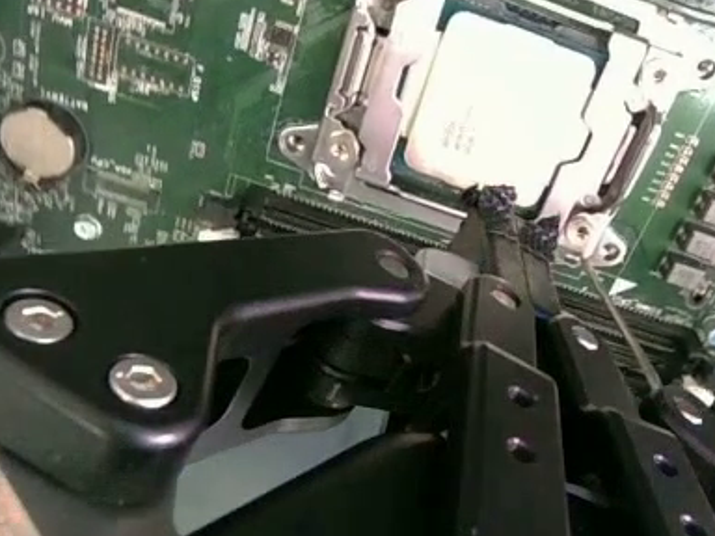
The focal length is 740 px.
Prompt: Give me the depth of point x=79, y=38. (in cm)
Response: Roughly 20.1 cm.

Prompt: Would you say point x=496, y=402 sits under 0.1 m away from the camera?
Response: Yes.

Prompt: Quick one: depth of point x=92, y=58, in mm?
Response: Roughly 203 mm.

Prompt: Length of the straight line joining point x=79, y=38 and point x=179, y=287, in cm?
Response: Roughly 13.8 cm.

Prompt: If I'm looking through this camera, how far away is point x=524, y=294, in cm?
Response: Roughly 12.4 cm.

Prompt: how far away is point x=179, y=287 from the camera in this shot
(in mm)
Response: Roughly 89 mm.

